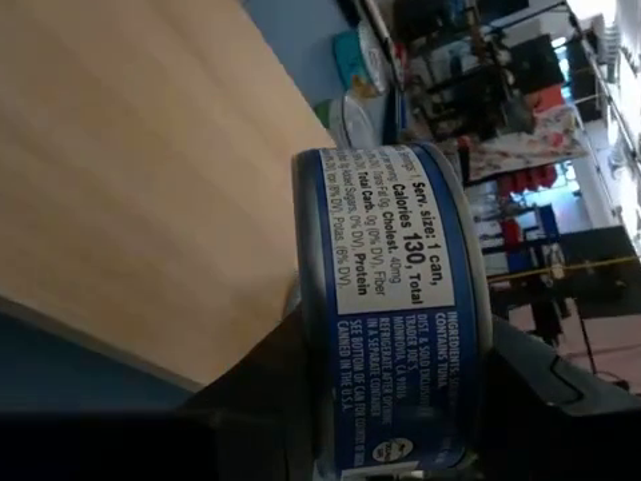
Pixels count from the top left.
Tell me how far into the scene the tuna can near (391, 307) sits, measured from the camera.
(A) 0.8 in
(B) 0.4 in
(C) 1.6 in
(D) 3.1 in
(D)
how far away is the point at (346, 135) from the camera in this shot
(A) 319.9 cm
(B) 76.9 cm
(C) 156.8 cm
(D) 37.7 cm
(D)
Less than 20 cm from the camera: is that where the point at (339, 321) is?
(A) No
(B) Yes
(B)
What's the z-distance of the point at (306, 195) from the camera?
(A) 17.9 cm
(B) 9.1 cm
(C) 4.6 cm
(B)
